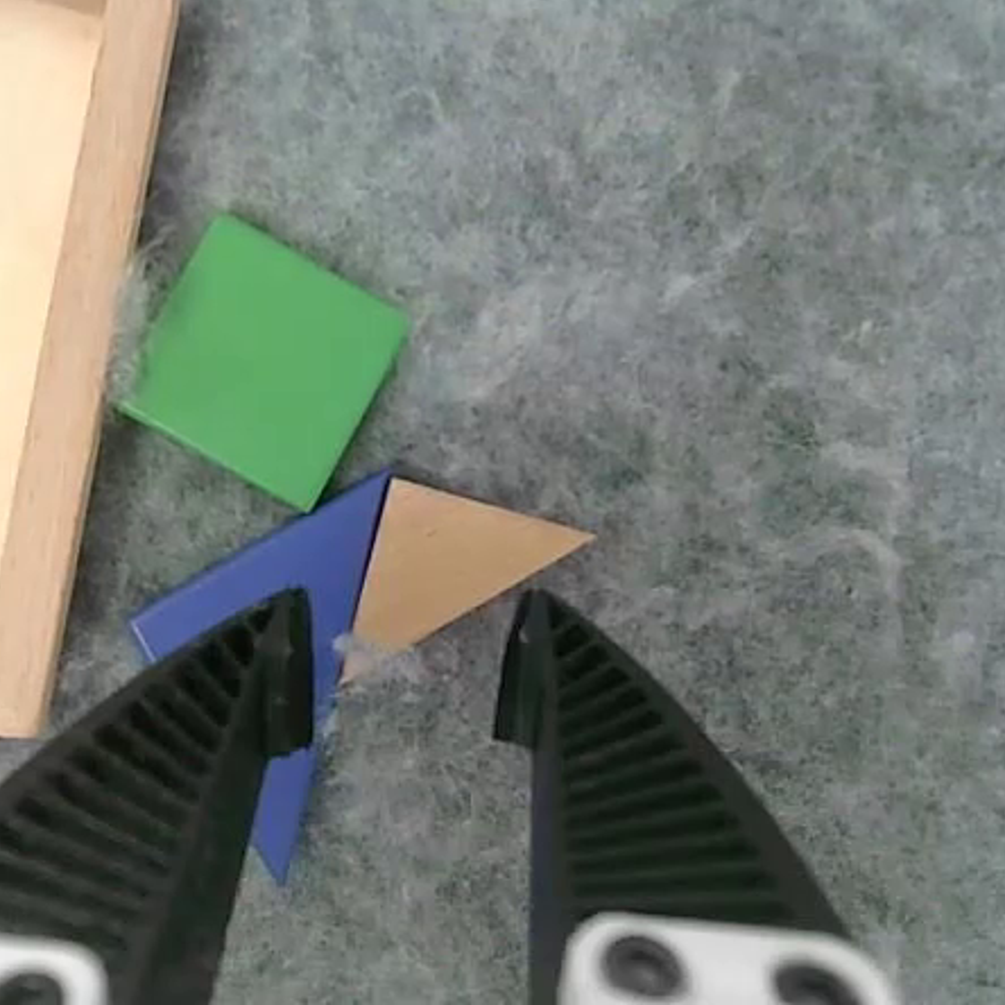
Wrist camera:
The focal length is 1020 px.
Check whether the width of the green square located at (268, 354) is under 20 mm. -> nope
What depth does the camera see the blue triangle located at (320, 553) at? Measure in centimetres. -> It's 16.2 cm away.
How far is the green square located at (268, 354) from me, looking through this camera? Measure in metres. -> I'd estimate 0.163 m.
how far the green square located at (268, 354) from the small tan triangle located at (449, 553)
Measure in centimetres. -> Straight line: 4.3 cm.
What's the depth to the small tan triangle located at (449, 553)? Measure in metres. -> 0.165 m or so.
